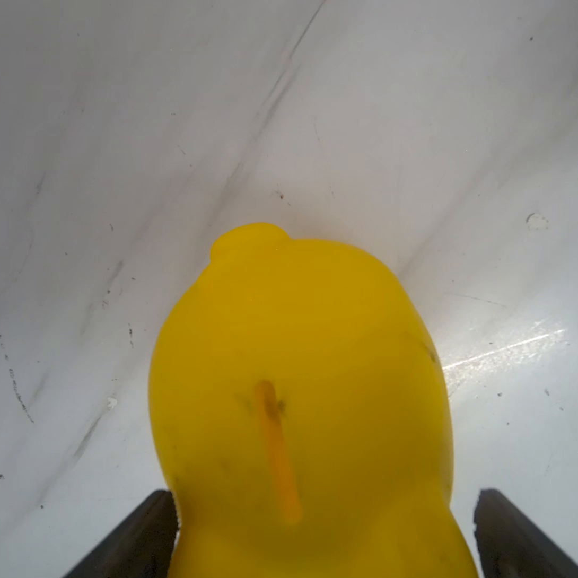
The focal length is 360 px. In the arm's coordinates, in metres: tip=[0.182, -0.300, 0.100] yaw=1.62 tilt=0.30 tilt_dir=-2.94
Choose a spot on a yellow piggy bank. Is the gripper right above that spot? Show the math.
Yellow piggy bank: pixel (287, 502)
Spot straight below the gripper: (327, 512)
Error right in the picture ≈ -0.008 m
Error up in the picture ≈ 0.010 m
Picture right, in the arm's axes = (cos(yaw), sin(yaw)) = (cos(1.62), sin(1.62)) = (-0.049, 0.999)
Picture up, in the arm's axes = (-sin(yaw), cos(yaw)) = (-0.999, -0.049)
Move = error right × picture right + error up × picture up = -0.008 × (-0.049, 0.999) + 0.010 × (-0.999, -0.049) = (-0.010, -0.008) m
Target = tip + move = (0.182, -0.300) + (-0.010, -0.008) = (0.172, -0.308) m
Length of the move = √((-0.010)² + (-0.008)²) = 0.013 m
Lined up (within 0.02 m)? 0.013 < 0.02, so yes
